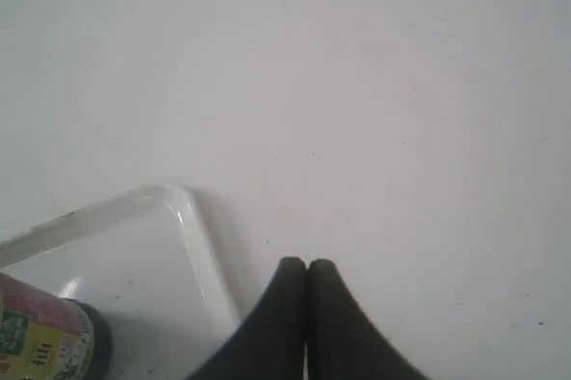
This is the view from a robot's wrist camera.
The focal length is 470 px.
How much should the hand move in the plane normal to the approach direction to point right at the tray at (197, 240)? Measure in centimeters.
left 7.6 cm / down 9.4 cm
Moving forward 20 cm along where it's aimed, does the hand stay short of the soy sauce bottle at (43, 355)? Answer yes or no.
no
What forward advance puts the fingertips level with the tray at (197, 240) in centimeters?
20.4 cm
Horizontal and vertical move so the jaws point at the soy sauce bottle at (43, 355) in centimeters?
left 12.6 cm / down 9.2 cm
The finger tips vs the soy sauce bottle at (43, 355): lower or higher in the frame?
higher
